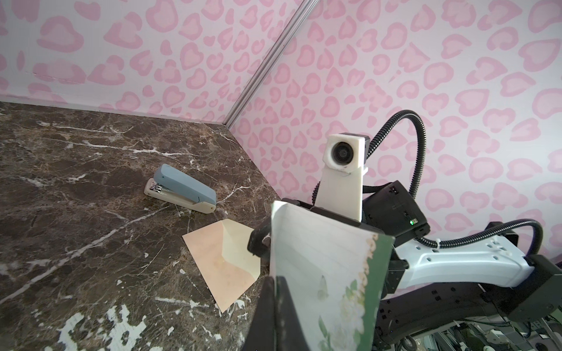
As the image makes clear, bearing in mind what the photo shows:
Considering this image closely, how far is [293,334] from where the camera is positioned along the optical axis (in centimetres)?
6.1

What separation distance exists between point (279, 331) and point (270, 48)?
84.8cm

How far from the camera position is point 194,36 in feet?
1.732

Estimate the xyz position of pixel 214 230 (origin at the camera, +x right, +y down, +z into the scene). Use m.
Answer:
(-0.141, 0.124, 0.472)

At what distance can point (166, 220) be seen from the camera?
408 millimetres

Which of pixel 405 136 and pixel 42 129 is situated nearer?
pixel 42 129

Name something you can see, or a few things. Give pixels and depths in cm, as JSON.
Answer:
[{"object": "blue-grey stapler", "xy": [182, 191], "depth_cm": 42.7}, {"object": "peach envelope", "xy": [219, 261], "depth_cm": 43.0}]

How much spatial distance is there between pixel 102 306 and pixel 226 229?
259mm

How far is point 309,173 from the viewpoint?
792 mm

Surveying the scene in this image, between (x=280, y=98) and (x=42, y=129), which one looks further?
(x=280, y=98)

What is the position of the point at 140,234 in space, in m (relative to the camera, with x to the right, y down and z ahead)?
(-0.242, 0.101, 0.358)

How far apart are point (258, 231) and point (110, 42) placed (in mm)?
518

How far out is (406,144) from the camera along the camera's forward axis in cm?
64.1

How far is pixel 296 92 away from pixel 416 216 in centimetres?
64.8

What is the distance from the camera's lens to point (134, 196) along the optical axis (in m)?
0.395

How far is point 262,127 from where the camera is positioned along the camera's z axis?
0.851 m

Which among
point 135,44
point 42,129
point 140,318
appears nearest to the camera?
point 140,318

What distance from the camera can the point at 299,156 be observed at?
80.0cm
